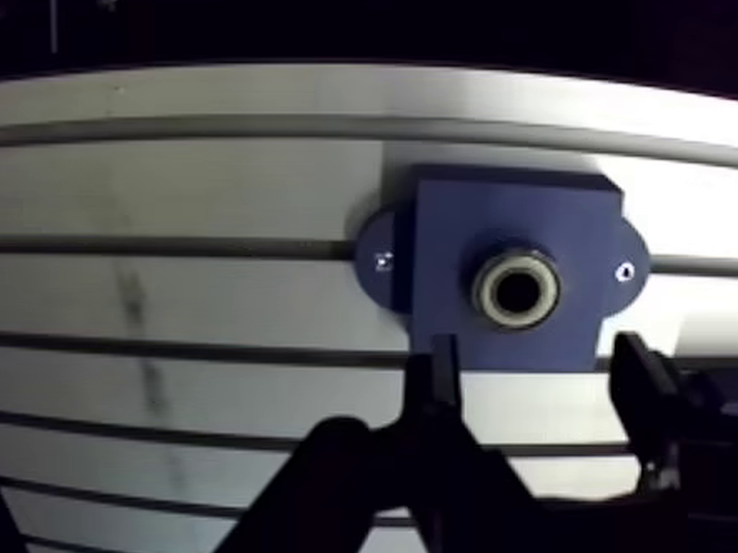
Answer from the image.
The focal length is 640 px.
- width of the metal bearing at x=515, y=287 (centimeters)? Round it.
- roughly 3 cm
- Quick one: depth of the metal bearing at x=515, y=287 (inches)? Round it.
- roughly 9 in
